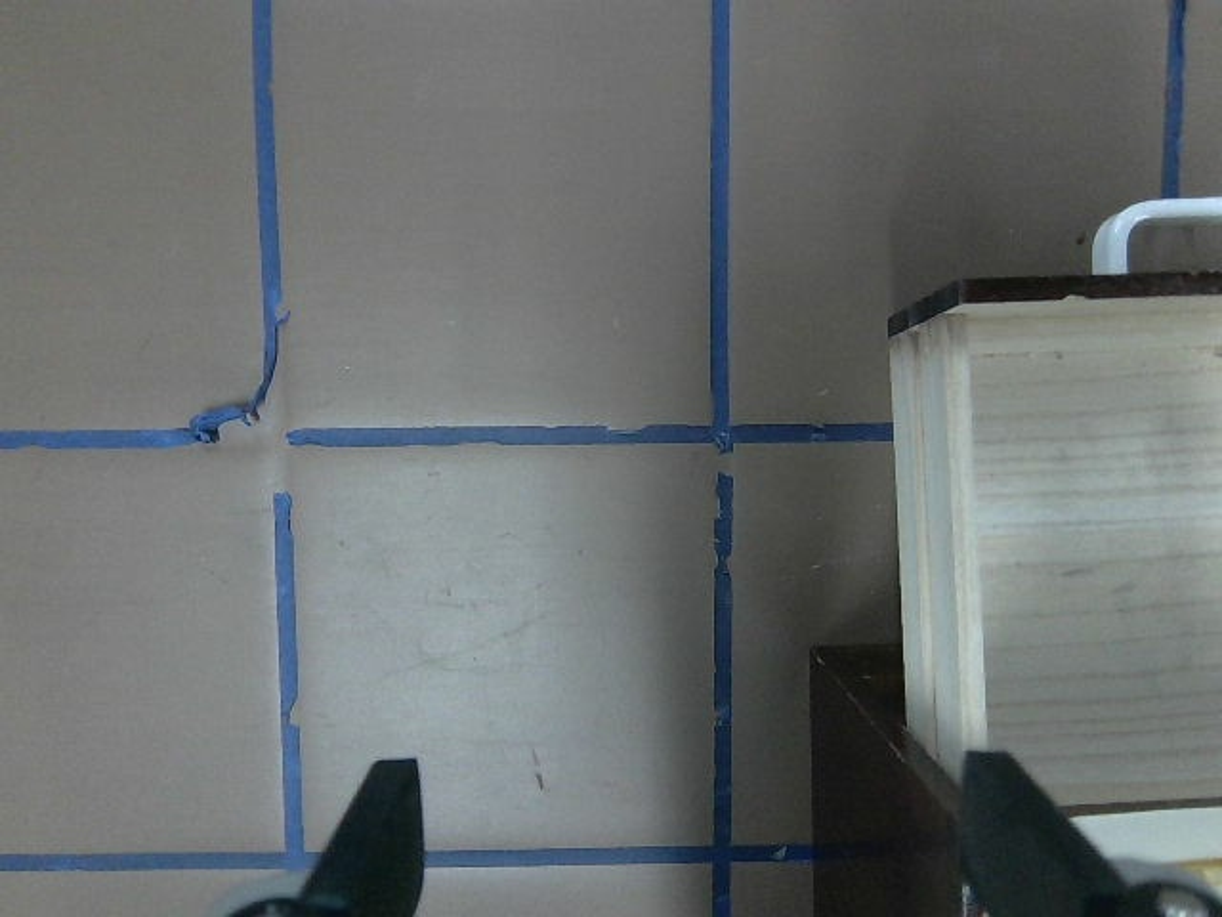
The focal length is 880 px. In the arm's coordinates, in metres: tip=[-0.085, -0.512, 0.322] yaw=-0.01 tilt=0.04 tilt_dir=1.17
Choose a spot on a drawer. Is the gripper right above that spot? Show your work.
Drawer: at (1068, 556)
Where the gripper would land: (631, 524)
Error right in the image: about 0.183 m
Error up in the image: about 0.000 m
Image right, in the arm's axes = (cos(yaw), sin(yaw)) = (cos(-0.01), sin(-0.01)) = (1.000, -0.010)
Image up, in the arm's axes = (-sin(yaw), cos(yaw)) = (0.010, 1.000)
Move = error right * image right + error up * image up = 0.183 * (1.000, -0.010) + 0.000 * (0.010, 1.000) = (0.183, -0.002) m
Goal = tip + move = (-0.085, -0.512) + (0.183, -0.002) = (0.098, -0.514) m
Distance to move = sqrt(0.183^2 + (-0.002)^2) = 0.183 m
Lined up (within 0.02 m)? 0.183 >= 0.02, so no
